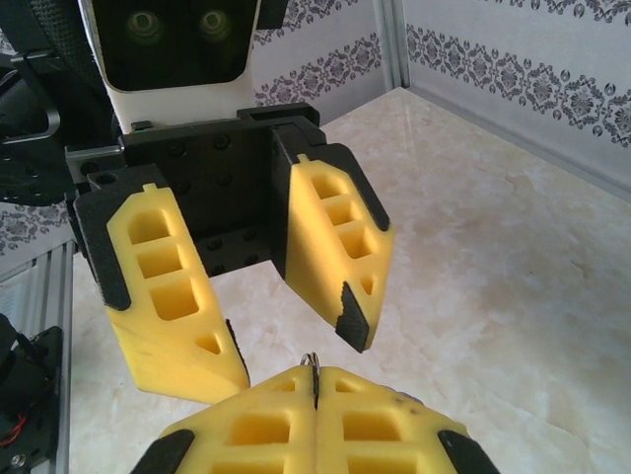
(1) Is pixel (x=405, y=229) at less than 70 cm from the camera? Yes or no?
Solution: yes
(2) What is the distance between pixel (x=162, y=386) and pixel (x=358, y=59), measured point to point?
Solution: about 79.3 cm
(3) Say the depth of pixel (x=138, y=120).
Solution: about 13.8 cm
